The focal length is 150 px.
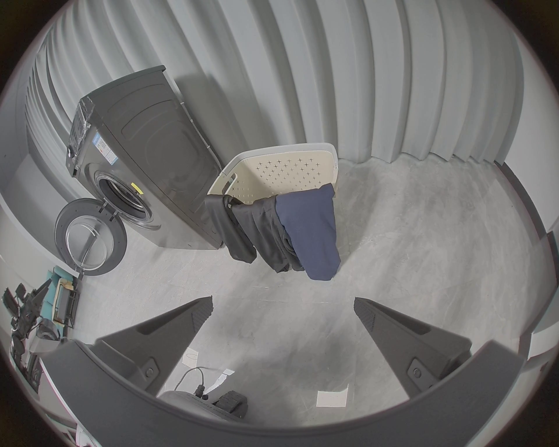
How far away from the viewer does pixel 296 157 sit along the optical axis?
1.659 feet

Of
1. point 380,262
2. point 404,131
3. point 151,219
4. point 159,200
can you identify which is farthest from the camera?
point 404,131

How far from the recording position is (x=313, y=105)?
604 mm

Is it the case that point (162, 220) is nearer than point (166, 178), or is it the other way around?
point (166, 178)

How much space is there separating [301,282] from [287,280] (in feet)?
0.189

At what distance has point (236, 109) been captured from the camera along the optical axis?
0.631 meters

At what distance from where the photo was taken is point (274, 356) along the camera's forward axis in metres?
0.420

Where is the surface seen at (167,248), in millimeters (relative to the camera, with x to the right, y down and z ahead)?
(-793, 178, 911)

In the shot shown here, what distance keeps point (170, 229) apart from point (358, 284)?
83.0 cm

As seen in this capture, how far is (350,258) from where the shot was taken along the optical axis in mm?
552

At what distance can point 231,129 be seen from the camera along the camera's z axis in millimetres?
790

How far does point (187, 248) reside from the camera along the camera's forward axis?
80.1 centimetres

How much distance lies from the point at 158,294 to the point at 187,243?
0.398 meters

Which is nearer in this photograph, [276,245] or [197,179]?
[276,245]

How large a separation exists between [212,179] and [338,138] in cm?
74.1

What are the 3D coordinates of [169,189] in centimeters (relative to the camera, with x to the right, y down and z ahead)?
(-40.5, -12.7, 47.7)

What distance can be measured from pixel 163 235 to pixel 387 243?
3.579 ft

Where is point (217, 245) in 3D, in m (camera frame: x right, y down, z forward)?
(-0.313, 0.112, 0.733)

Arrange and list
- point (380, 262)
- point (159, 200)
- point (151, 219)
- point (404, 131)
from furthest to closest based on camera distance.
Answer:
point (404, 131) → point (151, 219) → point (380, 262) → point (159, 200)

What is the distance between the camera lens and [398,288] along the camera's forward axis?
429mm

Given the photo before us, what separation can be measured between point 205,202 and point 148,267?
940 millimetres

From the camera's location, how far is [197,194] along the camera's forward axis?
61.5 cm
